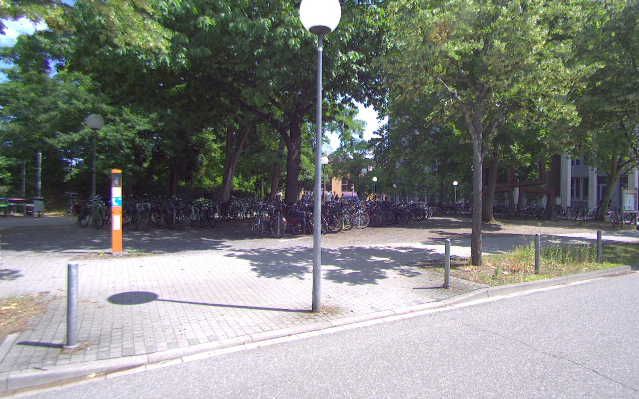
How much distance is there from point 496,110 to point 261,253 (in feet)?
20.1

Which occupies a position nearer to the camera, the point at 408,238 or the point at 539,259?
the point at 539,259

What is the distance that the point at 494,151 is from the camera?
19.0 metres

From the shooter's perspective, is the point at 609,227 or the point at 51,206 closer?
the point at 609,227

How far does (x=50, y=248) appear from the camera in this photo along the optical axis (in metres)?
7.81

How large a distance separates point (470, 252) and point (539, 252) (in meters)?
2.88

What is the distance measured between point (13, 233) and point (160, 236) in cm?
392

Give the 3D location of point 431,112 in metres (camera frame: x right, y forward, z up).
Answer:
(2.86, 9.02, 2.14)

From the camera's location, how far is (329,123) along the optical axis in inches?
1361

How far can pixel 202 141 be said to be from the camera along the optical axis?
3532cm

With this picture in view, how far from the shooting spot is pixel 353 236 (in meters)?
11.5

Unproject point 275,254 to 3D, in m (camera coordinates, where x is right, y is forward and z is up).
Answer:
(-0.96, 7.90, -1.17)

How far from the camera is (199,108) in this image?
15.6m

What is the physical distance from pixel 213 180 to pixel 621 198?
100 feet

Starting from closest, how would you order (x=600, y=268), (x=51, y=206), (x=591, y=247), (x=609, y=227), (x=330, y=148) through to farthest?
(x=600, y=268)
(x=591, y=247)
(x=609, y=227)
(x=51, y=206)
(x=330, y=148)

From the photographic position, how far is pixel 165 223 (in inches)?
538

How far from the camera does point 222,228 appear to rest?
12689mm

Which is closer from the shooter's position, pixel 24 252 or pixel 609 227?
pixel 24 252

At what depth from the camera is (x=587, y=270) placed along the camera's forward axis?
25.0 feet

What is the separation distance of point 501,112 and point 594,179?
1798 inches

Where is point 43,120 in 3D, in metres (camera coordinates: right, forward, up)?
(-16.98, 22.34, 4.72)

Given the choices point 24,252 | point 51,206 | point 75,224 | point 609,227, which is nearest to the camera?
point 24,252

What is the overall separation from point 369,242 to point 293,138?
760 cm
